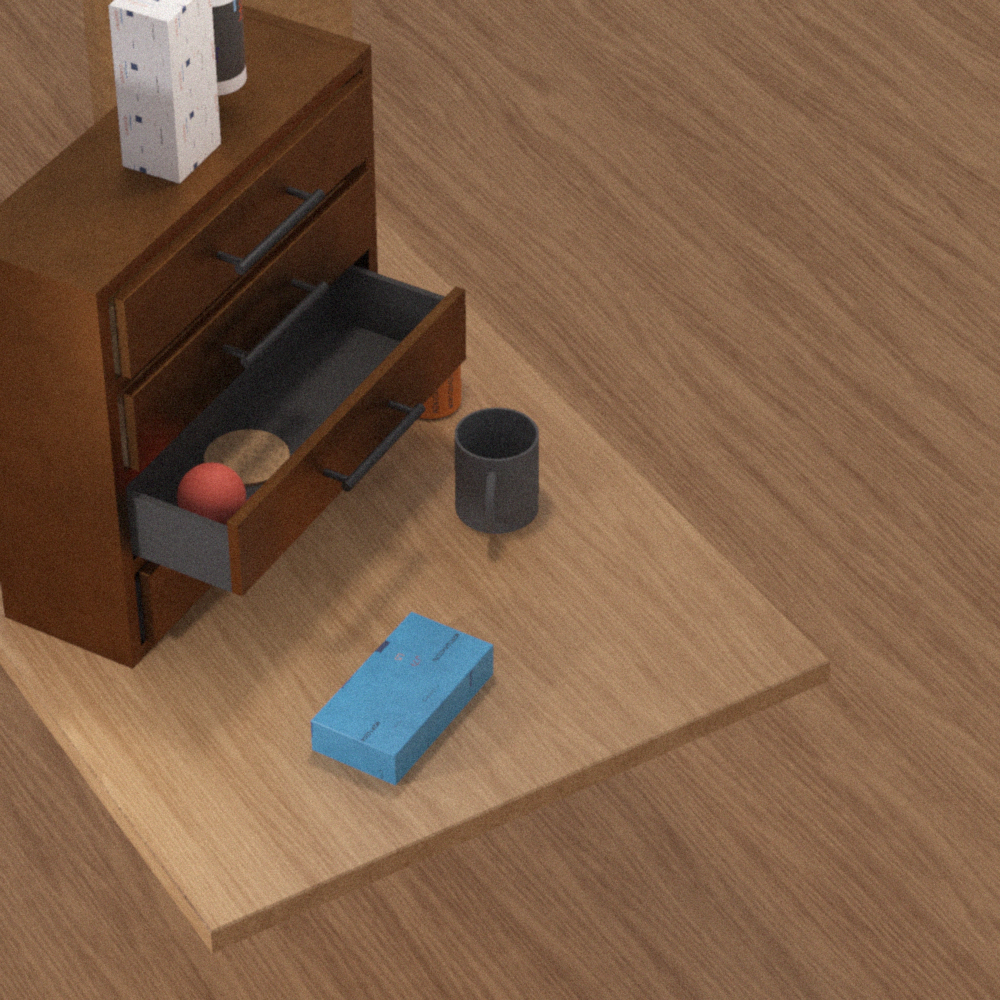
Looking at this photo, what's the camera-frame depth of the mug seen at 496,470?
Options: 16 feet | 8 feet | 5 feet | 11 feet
11 feet
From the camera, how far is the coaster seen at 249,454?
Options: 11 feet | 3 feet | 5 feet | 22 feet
11 feet
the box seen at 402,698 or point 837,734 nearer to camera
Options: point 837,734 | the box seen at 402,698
the box seen at 402,698
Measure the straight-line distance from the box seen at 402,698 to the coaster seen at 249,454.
1 foot
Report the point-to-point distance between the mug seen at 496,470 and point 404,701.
1 foot
